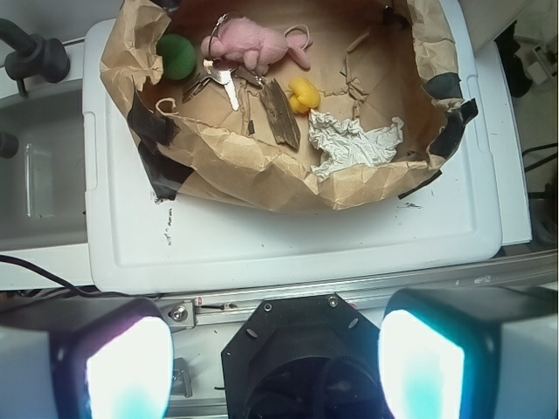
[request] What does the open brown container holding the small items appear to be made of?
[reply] Brown paper with black tape
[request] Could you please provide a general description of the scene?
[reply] The photo looks down on an open-topped container holding a small assortment of items, including a toy, a ball, keys and some debris. The container rests on a pale, flat surface, with a dark fixture below it. Two brightly lit parts appear in the lower corners of the view.
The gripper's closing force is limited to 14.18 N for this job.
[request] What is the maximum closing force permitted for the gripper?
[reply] The maximum permitted closing force is 14.18 N.
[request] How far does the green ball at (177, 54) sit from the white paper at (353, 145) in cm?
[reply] The distance separating the white paper at (353, 145) and the green ball at (177, 54) is roughly 18.6 centimetres.
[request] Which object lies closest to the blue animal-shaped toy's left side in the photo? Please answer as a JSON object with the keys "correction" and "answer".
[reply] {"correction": "The animal-shaped toy is pink, not blue.", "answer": "a green ball"}
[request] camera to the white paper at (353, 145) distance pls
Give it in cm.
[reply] Relative to the camera, the white paper at (353, 145) sits at a depth of 25.3 centimetres.
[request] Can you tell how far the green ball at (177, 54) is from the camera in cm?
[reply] From the viewpoint of this photo, the green ball at (177, 54) is 26.7 centimetres away.
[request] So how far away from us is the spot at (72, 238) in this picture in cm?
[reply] The photo places the spot at (72, 238) at a depth of 29.1 centimetres.
